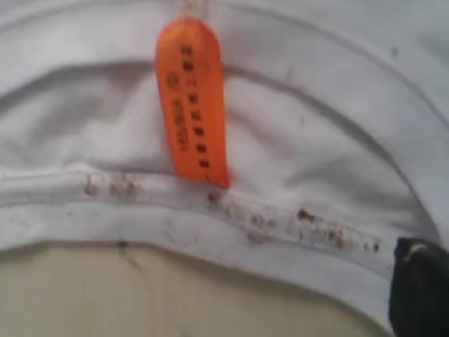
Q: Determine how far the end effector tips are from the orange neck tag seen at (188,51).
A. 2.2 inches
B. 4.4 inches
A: A
